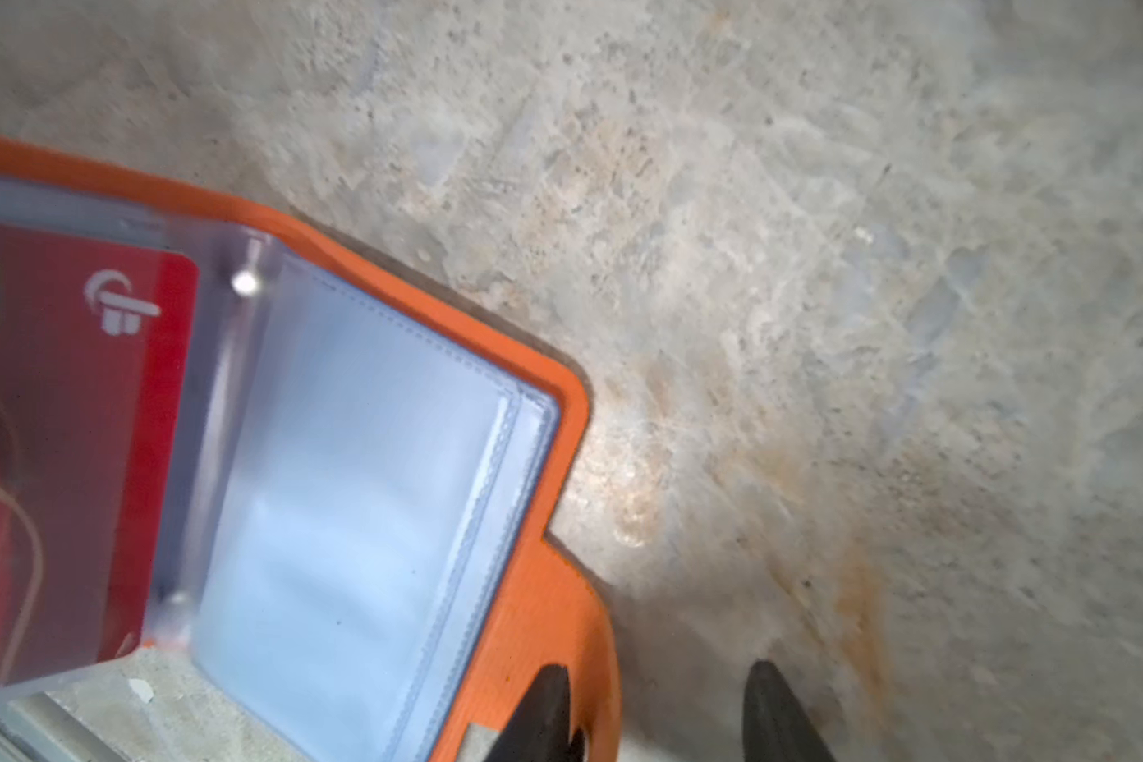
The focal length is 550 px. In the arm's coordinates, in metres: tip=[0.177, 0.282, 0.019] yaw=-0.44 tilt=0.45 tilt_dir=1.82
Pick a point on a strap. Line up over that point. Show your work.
Strap: pixel (562, 618)
Spot straight below the gripper: (655, 667)
Error right in the picture ~ -0.018 m
Error up in the picture ~ 0.007 m
Picture right, in the arm's axes = (cos(yaw), sin(yaw)) = (cos(-0.44), sin(-0.44)) = (0.905, -0.426)
Picture up, in the arm's axes = (-sin(yaw), cos(yaw)) = (0.426, 0.905)
Move = error right * picture right + error up * picture up = -0.018 * (0.905, -0.426) + 0.007 * (0.426, 0.905) = (-0.013, 0.014) m
New position = tip + move = (0.177, 0.282) + (-0.013, 0.014) = (0.164, 0.296) m
Length of the move = sqrt((-0.013)**2 + 0.014**2) = 0.019 m
Lined up before the move (within 0.02 m)? 0.019 < 0.02, so yes
